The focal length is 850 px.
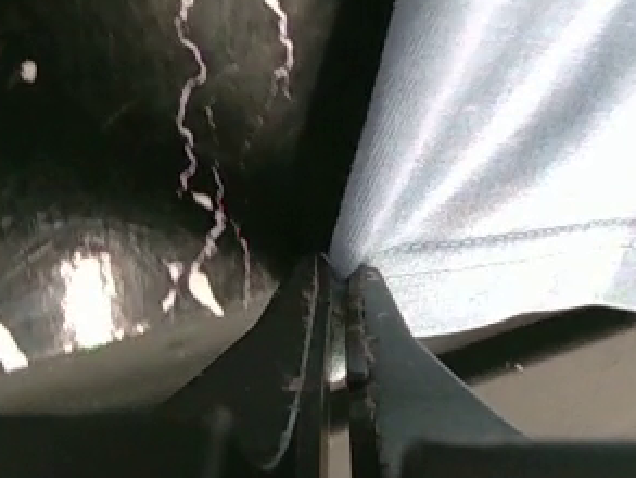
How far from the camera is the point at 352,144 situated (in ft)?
0.480

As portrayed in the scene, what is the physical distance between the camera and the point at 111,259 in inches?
5.38

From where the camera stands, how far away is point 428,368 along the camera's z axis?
0.096 m

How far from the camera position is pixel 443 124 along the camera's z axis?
14.6cm

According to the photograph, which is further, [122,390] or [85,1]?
[122,390]

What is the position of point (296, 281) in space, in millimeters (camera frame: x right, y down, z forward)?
(-3, 6, 131)

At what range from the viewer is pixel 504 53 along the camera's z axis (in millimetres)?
144

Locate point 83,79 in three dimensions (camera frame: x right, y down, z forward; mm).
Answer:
(-32, -22, 116)

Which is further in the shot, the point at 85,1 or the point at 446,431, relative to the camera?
the point at 85,1

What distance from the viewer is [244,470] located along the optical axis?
0.140ft

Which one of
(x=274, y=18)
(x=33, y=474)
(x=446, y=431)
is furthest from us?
(x=274, y=18)

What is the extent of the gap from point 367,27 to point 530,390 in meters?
0.122

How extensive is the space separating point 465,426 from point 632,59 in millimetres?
105

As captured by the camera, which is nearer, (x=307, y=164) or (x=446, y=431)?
(x=446, y=431)

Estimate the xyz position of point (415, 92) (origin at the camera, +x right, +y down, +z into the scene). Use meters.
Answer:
(0.016, -0.024, 0.137)

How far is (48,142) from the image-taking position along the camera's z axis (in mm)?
120

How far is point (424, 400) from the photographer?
0.086 m

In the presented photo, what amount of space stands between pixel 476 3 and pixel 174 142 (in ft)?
0.172

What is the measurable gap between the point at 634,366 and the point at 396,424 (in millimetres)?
182

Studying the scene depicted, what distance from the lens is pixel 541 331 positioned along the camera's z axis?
213mm

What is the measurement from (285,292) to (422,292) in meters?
0.051

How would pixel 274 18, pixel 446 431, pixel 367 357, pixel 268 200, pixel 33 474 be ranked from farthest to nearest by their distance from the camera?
pixel 268 200
pixel 274 18
pixel 367 357
pixel 446 431
pixel 33 474

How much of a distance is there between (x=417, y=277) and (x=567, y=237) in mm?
38
